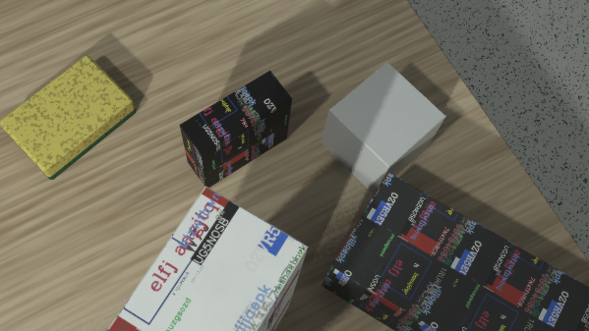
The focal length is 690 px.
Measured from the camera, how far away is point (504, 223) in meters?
0.57

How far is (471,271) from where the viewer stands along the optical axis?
0.48 meters

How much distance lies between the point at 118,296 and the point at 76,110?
6.05 inches

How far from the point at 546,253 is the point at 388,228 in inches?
6.09

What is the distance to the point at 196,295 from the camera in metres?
0.35

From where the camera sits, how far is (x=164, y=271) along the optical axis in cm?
35.0

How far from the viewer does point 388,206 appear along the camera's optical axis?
49.9cm

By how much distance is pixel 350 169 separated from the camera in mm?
573

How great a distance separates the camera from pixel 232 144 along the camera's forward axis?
0.52 m

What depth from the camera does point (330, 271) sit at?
48.9 cm

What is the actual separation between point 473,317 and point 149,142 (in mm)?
291

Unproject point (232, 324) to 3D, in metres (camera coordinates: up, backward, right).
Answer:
(-0.080, -0.342, -0.031)

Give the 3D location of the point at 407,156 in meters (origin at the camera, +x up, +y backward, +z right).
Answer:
(0.007, -0.542, 0.088)

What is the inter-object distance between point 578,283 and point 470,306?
80 millimetres

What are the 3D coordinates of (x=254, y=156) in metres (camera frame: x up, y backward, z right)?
(0.007, -0.569, -0.033)

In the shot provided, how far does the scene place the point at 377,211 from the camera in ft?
1.63

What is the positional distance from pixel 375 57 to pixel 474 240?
7.97 inches

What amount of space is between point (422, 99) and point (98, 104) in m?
0.26
